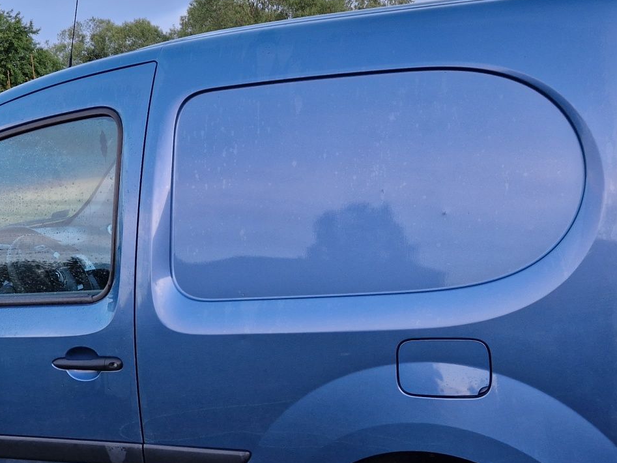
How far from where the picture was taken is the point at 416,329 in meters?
2.09

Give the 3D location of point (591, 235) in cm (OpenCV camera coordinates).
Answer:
(68, 1, 199)

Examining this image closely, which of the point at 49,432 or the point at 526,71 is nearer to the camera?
the point at 526,71

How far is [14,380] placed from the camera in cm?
253

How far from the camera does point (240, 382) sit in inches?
89.3

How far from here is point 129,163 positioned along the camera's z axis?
8.11 ft

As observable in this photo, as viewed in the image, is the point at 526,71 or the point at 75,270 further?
the point at 75,270

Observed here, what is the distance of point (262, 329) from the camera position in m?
2.23

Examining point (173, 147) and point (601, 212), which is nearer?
point (601, 212)

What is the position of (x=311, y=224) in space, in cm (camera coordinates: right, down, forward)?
(0, -2, 222)

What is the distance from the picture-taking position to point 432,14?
2272 mm

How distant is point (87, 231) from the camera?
252 centimetres

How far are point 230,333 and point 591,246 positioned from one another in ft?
3.22

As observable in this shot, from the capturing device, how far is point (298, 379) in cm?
221

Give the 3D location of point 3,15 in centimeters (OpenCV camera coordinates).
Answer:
(-1619, -1141, 4182)

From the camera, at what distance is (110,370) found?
94.4 inches

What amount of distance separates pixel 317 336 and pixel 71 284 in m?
0.87

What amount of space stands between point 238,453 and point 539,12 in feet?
4.82

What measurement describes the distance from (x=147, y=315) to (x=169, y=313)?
0.25 ft

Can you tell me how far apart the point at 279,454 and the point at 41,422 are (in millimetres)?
830

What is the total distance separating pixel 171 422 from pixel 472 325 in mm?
953
